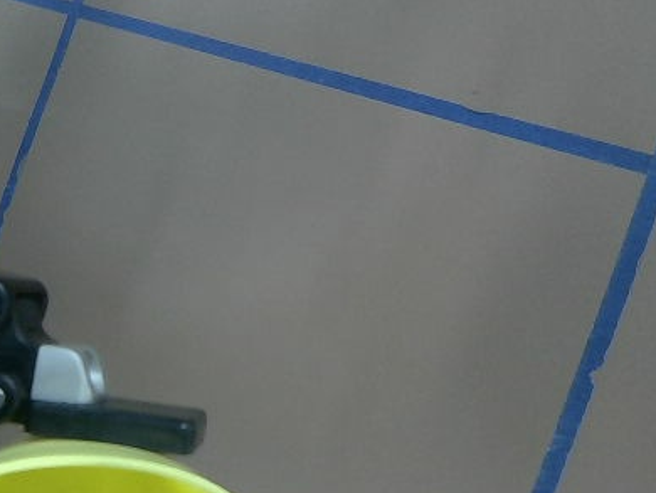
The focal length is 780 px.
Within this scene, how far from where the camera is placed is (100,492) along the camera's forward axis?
8.24 inches

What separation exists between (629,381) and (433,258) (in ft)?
0.363

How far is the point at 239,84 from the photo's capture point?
0.481 metres

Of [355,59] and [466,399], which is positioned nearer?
[466,399]

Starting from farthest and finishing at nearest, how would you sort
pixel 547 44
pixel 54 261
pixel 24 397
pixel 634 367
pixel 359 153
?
pixel 54 261
pixel 359 153
pixel 547 44
pixel 634 367
pixel 24 397

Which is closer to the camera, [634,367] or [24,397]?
[24,397]

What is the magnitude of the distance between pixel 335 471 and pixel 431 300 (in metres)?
0.107

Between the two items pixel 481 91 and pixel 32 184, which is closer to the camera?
pixel 481 91

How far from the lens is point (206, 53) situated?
0.494 meters

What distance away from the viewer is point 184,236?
19.20 inches

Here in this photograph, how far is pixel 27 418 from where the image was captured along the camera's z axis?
22.5 centimetres

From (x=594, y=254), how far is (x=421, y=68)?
137mm

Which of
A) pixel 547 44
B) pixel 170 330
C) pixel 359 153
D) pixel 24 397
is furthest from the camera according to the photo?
pixel 170 330

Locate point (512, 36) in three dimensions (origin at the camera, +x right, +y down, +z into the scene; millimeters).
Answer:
(98, -112, 413)

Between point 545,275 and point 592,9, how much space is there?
0.139m

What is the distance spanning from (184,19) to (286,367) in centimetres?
23.8

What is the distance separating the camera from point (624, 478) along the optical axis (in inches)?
14.77

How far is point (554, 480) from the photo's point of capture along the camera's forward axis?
387mm

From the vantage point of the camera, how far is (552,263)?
0.396 meters

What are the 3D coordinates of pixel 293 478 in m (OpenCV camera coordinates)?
(-0.020, 0.128, 0.442)

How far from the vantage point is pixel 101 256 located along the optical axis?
0.513m

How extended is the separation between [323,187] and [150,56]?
0.163 m

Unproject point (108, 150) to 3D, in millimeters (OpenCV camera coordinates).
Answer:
(-150, -65, 519)
